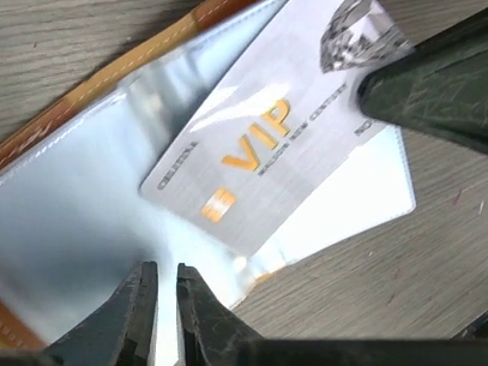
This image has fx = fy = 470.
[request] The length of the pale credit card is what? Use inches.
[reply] The object referred to as the pale credit card is roughly 3.2 inches long.
